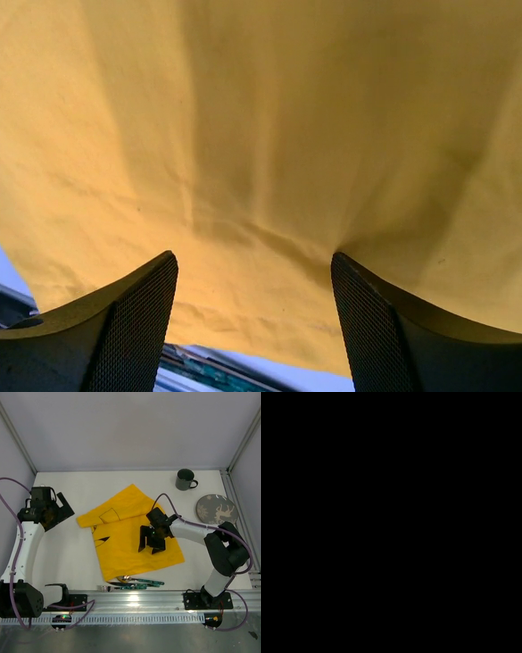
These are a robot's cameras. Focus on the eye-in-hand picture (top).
- Relative to my fingertips, how far to the side is the cloth at 267,134? Tell me briefly.
- For the cloth at 267,134: 0.2 in to the right.
- How far must I push the gripper forward so the fingertips line up with the cloth at 267,134? Tell me briefly.
- Approximately 0.7 in.
